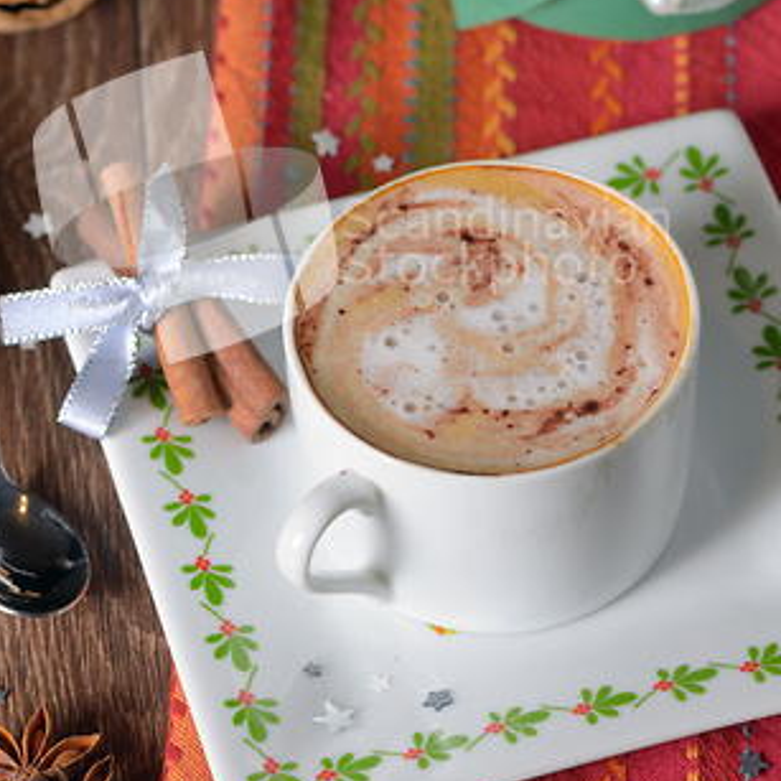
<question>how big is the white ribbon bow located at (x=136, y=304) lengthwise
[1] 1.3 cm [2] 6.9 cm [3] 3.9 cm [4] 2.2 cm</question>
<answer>2</answer>
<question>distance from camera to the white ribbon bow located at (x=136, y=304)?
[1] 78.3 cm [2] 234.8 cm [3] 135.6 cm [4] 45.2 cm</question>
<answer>4</answer>
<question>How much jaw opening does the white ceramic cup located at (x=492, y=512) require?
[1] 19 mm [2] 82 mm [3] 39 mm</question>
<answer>2</answer>
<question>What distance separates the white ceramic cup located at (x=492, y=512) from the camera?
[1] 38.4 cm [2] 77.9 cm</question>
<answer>1</answer>
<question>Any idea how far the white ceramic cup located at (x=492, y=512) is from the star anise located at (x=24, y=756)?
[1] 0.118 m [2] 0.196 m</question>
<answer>1</answer>
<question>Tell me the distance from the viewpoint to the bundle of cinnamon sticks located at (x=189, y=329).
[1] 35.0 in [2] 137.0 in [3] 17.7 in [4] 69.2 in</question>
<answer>3</answer>
